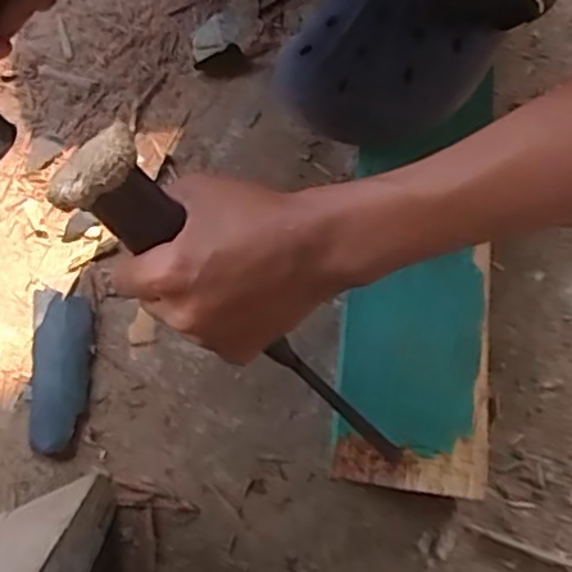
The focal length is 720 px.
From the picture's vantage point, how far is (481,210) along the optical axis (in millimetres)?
334

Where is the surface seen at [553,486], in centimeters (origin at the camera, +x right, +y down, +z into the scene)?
(18.0, 13.0, 53.5)

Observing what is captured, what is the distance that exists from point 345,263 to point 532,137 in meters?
0.10

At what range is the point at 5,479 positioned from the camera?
1.720 ft

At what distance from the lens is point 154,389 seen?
531mm

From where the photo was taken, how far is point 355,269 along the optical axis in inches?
14.02

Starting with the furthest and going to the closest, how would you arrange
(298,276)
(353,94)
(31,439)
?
(31,439), (353,94), (298,276)

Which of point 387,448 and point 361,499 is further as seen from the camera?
point 361,499

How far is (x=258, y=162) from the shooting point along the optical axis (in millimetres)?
554

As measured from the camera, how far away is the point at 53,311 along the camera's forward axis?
0.53 m

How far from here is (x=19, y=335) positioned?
1.749 ft

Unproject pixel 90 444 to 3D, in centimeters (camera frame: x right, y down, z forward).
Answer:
(-13.7, 10.5, 52.2)

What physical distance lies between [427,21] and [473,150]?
0.17 m

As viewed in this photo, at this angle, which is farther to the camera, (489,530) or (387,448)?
(489,530)

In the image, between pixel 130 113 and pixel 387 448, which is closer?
pixel 387 448

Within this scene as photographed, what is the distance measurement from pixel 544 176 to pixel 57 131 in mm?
390

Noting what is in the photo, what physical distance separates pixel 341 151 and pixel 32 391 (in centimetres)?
29.2

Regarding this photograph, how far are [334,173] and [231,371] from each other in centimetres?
16.9

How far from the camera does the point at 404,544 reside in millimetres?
520

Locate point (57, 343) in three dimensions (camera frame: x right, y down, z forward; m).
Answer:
(-0.167, 0.039, 0.532)

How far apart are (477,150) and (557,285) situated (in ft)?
0.81

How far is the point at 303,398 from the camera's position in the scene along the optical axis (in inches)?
21.03

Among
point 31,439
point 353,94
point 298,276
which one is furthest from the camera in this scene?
point 31,439
